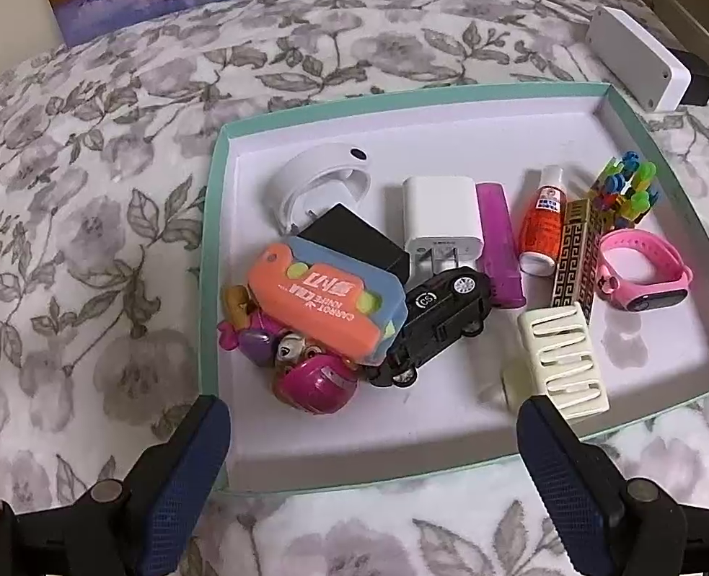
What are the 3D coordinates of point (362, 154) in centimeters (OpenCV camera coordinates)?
(0.4, -7.4, 23.8)

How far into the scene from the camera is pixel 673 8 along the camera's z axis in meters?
0.389

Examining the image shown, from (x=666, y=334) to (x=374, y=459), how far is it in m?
0.178

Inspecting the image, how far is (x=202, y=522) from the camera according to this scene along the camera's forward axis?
19.3cm

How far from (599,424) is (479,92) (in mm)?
225

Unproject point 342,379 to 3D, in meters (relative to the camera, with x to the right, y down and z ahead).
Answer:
(-0.005, 0.040, 0.190)

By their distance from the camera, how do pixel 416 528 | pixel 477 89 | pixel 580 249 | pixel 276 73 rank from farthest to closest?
pixel 276 73, pixel 477 89, pixel 580 249, pixel 416 528

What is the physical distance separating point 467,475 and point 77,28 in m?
0.660

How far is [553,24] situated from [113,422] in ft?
1.615

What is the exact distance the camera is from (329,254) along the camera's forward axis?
0.199 metres

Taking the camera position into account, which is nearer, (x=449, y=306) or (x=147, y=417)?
(x=449, y=306)

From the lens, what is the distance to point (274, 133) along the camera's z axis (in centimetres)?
28.7

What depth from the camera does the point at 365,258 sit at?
0.704 ft

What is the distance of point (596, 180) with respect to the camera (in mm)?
260

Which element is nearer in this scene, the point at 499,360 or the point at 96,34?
the point at 499,360

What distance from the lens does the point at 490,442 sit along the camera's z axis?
0.198 meters

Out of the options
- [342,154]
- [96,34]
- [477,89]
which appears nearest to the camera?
[342,154]

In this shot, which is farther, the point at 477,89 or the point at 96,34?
the point at 96,34

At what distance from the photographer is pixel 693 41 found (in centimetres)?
37.0

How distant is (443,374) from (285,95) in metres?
0.243

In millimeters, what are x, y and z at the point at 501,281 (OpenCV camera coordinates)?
(77, -3, 223)

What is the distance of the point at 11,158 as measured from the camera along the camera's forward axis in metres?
0.355

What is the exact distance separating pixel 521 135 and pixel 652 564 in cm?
28.8
